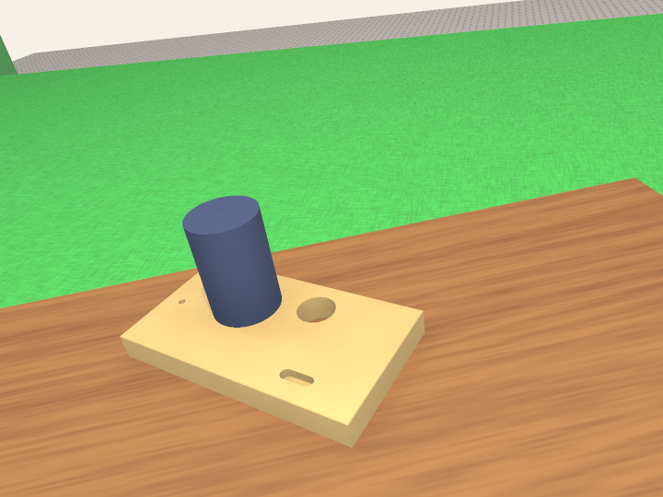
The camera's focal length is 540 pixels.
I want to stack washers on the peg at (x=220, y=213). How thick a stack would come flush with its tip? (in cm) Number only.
6.5
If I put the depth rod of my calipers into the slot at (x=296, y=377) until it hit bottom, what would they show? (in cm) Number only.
0.6
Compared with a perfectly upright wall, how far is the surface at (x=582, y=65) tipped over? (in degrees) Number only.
90
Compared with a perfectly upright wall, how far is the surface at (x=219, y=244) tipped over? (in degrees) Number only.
0
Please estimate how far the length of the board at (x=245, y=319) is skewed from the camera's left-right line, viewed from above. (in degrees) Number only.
31
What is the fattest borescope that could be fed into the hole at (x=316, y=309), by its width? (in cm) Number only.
2.4
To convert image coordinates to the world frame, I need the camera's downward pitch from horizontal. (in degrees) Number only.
32
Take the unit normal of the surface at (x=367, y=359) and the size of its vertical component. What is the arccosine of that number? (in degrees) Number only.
0
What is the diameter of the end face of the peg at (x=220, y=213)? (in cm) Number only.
4.4
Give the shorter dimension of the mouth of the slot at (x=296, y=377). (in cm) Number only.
0.7
